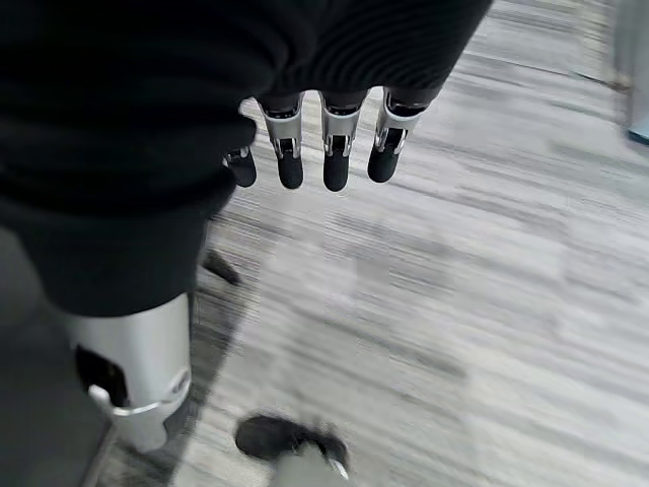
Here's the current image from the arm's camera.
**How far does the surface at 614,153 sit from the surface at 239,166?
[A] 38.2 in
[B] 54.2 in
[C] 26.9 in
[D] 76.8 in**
A

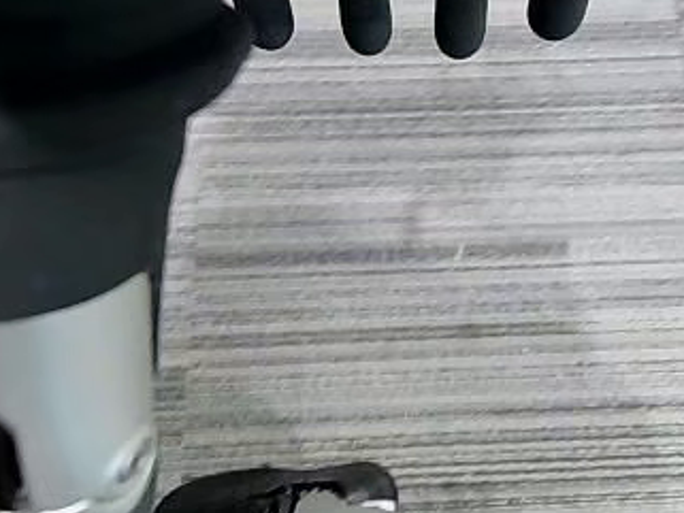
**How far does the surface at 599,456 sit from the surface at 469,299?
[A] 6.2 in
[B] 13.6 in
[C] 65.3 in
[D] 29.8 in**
A

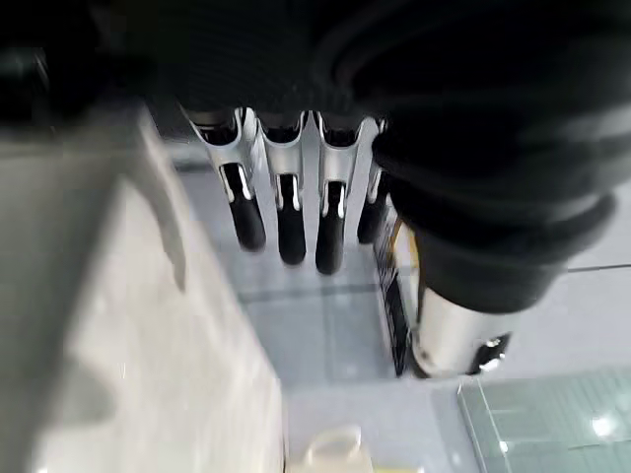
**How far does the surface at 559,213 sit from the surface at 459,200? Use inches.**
0.6 in.

